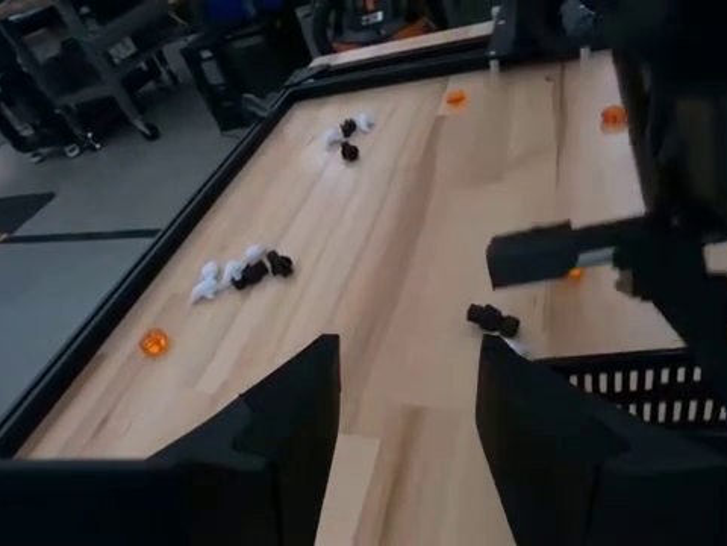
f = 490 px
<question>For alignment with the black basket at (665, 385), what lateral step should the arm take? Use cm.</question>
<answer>Right by 13.6 cm</answer>
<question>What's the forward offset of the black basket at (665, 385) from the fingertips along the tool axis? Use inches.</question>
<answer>~4.3 in</answer>
